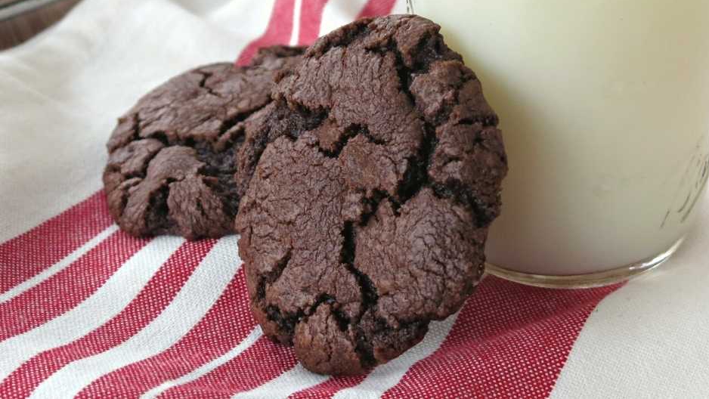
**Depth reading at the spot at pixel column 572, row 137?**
about 35.2 cm

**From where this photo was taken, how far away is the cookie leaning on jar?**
about 34.0 cm

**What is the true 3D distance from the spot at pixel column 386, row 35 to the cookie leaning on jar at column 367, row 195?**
about 3.3 cm

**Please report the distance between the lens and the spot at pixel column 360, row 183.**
about 34.1 cm

